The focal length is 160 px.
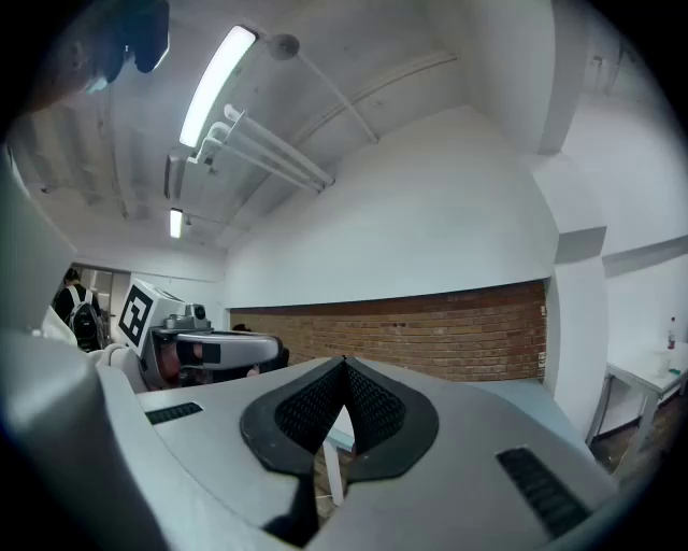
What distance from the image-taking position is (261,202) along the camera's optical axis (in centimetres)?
236.6

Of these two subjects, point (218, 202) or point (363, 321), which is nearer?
point (363, 321)

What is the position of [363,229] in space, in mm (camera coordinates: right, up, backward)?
(171, 421, -1406)

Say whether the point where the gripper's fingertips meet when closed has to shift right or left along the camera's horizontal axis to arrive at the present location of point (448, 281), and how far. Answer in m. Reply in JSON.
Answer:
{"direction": "right", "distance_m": 0.693}

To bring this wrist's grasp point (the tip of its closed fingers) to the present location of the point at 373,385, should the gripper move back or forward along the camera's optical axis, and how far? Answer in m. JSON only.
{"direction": "back", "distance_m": 0.034}

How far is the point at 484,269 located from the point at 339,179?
1650 mm

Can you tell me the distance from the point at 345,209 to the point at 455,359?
161.6 centimetres

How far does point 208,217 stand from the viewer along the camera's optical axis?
8.238ft

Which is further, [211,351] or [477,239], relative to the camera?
[477,239]

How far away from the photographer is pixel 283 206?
7.623ft

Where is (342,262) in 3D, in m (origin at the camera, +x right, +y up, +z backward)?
(-0.021, 0.140, -1.504)

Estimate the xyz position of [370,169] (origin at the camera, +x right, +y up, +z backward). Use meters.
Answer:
(0.258, 1.079, -1.445)

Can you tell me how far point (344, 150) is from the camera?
1607 mm

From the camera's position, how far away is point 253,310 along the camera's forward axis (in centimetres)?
281.2

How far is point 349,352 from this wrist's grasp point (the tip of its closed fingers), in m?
1.544

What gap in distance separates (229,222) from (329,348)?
9.927 ft

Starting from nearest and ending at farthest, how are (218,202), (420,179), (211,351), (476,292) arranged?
(211,351), (476,292), (420,179), (218,202)

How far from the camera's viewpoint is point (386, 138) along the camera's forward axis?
1.369 metres

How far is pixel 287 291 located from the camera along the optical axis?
6.436 ft

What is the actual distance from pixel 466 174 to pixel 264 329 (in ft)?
10.414

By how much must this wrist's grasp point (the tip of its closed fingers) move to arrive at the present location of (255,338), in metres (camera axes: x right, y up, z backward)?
(-0.080, -0.007, -0.035)

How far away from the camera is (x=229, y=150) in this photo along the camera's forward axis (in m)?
1.150

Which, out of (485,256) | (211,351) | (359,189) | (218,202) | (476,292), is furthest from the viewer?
(218,202)

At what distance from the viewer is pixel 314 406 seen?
72mm

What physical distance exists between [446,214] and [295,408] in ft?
4.294

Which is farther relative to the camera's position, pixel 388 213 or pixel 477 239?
pixel 388 213

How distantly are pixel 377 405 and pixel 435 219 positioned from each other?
1273 millimetres
